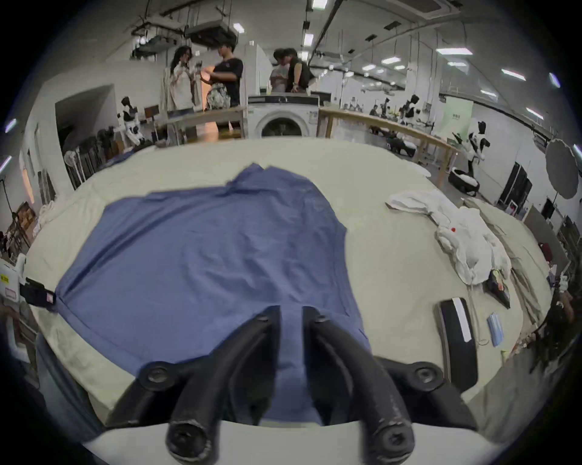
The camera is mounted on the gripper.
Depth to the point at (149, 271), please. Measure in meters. 0.227 m
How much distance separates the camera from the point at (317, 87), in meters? 5.452 m
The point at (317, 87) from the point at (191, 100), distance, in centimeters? 639.5 cm
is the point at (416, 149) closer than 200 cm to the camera no
